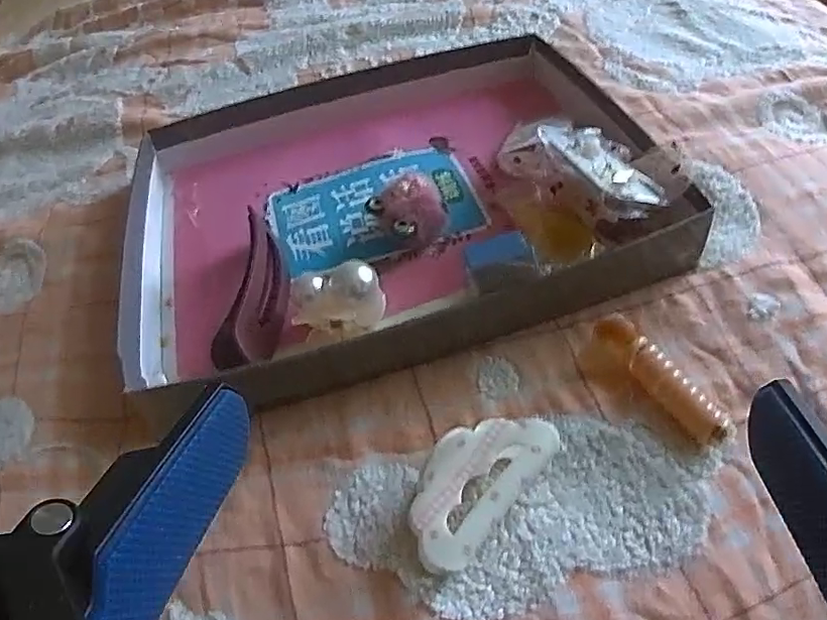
<question>Would you say the fuzzy pink charm is wider than 3in?</question>
<answer>no</answer>
<question>What's farther from the viewpoint: the fuzzy pink charm or the maroon clip?</question>
<answer>the fuzzy pink charm</answer>
